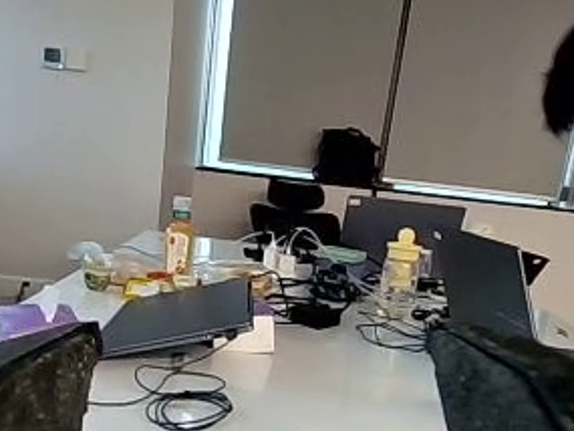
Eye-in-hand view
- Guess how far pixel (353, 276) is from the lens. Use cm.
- It's 139.7cm away.
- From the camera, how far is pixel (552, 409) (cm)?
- 6.7cm or so.
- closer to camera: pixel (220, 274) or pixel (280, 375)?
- Pixel (280, 375).
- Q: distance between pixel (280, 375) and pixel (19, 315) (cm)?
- About 35.3cm apart.
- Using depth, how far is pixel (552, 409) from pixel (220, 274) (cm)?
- It comes to 116.5cm.
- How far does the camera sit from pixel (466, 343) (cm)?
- I'd estimate 8.7cm.
